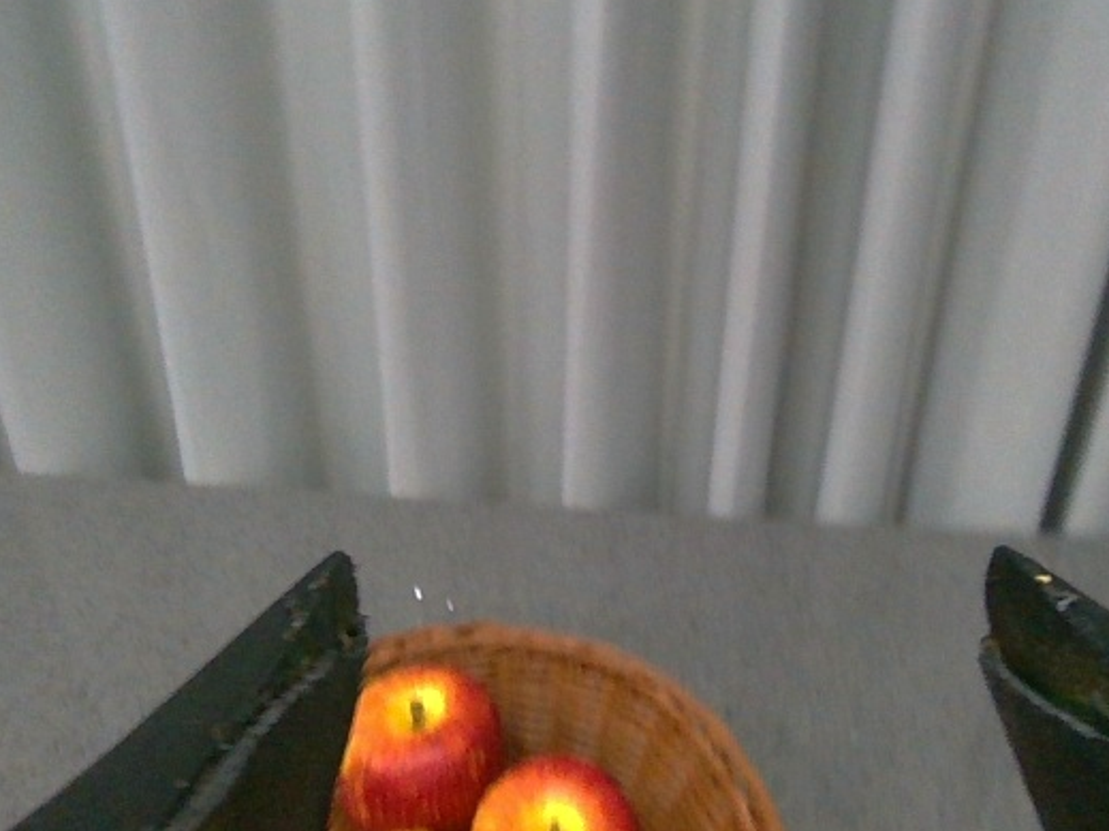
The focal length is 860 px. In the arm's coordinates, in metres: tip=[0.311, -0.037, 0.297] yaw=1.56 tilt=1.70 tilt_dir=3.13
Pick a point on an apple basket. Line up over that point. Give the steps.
Apple basket: at (674, 723)
Spot straight below the gripper: below the picture
Error right in the picture ~ 0.043 m
Error up in the picture ~ 0.194 m
Picture right, in the arm's axes = (cos(yaw), sin(yaw)) = (cos(1.56), sin(1.56)) = (0.011, 1.000)
Picture up, in the arm's axes = (-sin(yaw), cos(yaw)) = (-1.000, 0.011)
Move = error right * picture right + error up * picture up = 0.043 * (0.011, 1.000) + 0.194 * (-1.000, 0.011) = (-0.194, 0.045) m
Target = tip + move = (0.311, -0.037) + (-0.194, 0.045) = (0.117, 0.008) m
Distance to move = sqrt((-0.194)**2 + 0.045**2) = 0.199 m
Lined up already (within 0.02 m)? 0.199 >= 0.02, so no
